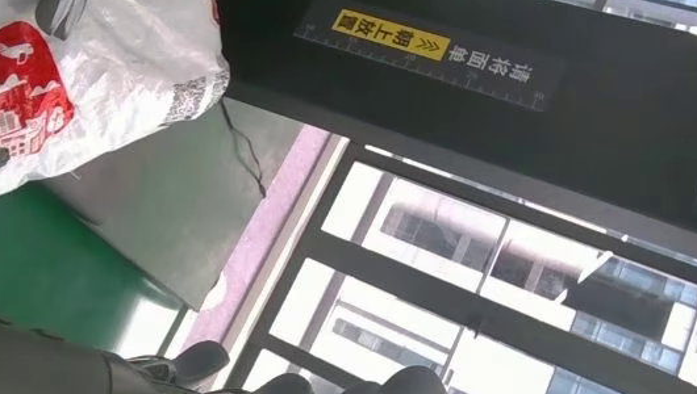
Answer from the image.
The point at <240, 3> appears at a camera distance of 454 millimeters.
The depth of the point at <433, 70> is 409 millimeters.
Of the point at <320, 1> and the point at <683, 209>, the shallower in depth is the point at <683, 209>.
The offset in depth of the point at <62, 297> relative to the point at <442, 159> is 103 millimeters.
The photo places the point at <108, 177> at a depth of 425 millimeters.
